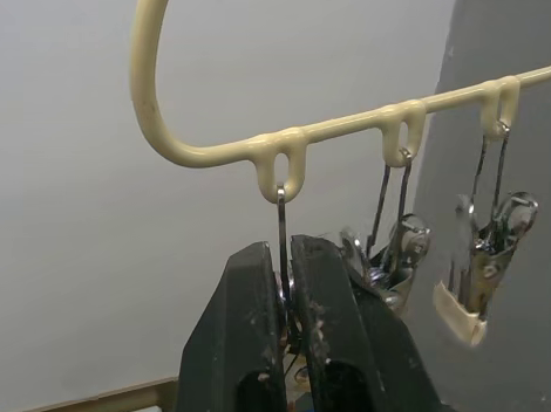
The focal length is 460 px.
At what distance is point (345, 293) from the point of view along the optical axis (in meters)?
0.075

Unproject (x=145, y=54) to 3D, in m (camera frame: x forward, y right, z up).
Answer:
(0.082, -0.023, 0.027)

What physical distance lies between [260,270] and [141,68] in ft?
0.141

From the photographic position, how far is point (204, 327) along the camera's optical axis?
7.4 centimetres

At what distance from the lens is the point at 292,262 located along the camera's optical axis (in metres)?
0.092

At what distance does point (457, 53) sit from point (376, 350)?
92.8cm

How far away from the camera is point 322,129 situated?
0.121 m

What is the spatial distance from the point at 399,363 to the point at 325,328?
0.012m

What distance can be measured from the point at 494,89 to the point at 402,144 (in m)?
0.037

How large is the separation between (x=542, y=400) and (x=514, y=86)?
36.42 inches

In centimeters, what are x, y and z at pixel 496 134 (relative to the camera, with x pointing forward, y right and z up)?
(17.2, 7.9, 2.6)

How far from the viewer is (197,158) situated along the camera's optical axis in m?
0.115

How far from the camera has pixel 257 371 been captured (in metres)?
0.064

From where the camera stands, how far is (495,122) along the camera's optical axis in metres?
0.168

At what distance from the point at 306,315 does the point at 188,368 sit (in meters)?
0.020

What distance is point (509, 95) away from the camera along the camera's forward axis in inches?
6.39

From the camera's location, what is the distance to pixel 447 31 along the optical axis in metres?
0.943

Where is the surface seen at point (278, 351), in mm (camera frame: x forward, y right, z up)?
(68, 0, -22)
